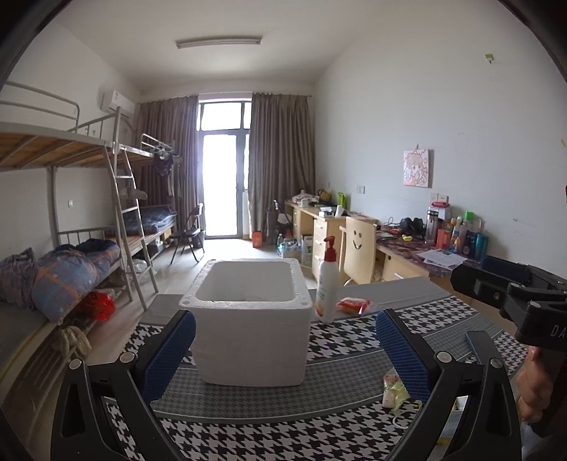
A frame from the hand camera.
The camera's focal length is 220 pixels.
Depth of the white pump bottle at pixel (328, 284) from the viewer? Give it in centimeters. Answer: About 45.6 centimeters.
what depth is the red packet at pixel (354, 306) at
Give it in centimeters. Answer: About 51.1 centimeters.
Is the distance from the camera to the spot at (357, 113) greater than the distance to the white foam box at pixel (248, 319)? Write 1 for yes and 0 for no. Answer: 1
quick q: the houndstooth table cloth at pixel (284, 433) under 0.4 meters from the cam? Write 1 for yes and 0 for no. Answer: 1
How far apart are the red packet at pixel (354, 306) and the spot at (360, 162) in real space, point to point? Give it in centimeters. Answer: About 221.0 centimeters.
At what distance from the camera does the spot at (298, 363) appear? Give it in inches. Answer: About 11.3 inches.
